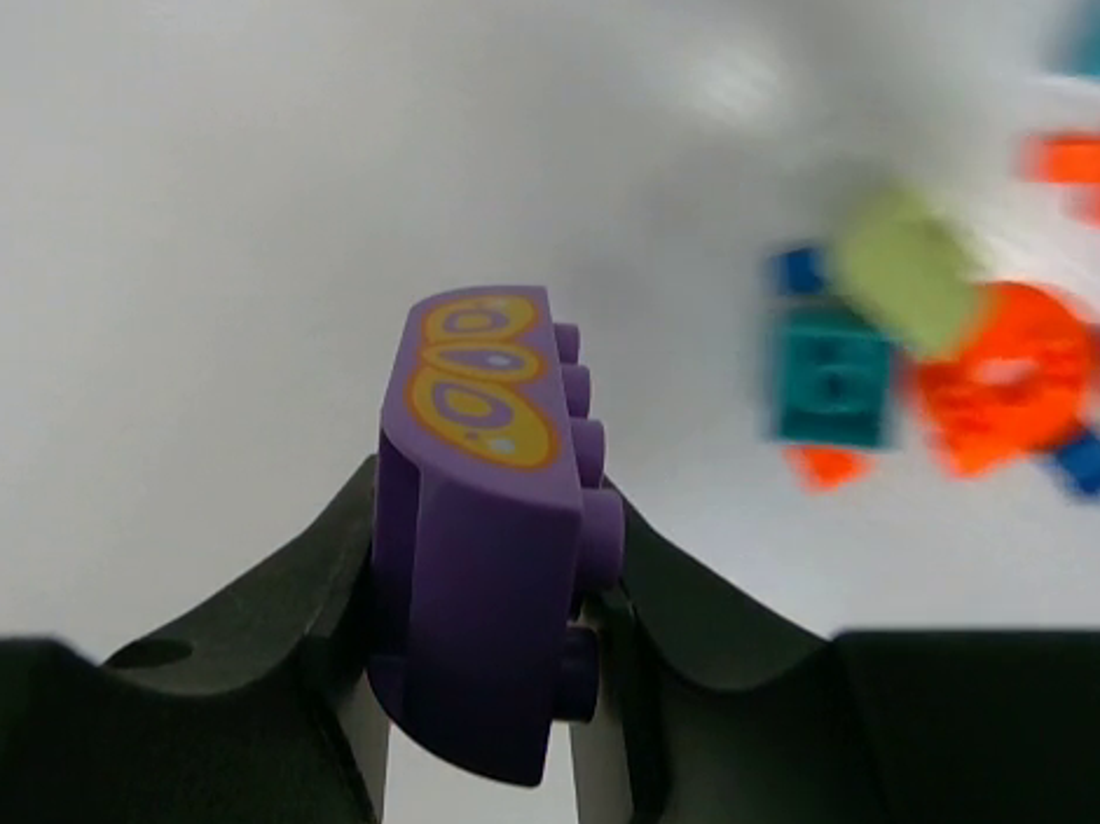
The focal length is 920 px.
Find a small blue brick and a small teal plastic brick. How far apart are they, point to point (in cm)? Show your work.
Small blue brick: pixel (1089, 467), depth: about 23.5 cm
Small teal plastic brick: pixel (834, 373), depth: about 23.7 cm
Offset in the image plane: about 7.0 cm
Depth offset = 23.7 - 23.5 = 0.2 cm
Straight-line distance = sqrt(offset in the image plane^2 + depth offset^2) = sqrt(7.0^2 + 0.2^2) = 7.0 cm
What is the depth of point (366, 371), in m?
0.30
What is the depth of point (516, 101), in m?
0.26
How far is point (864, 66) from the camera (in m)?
0.23
